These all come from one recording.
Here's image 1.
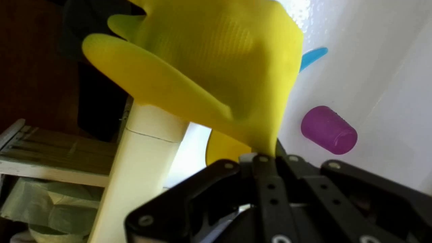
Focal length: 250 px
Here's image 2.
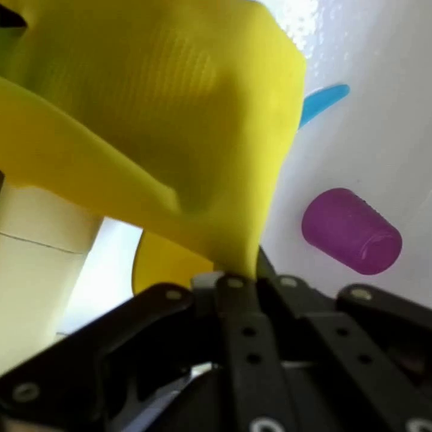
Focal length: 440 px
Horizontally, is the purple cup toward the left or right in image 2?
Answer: Right.
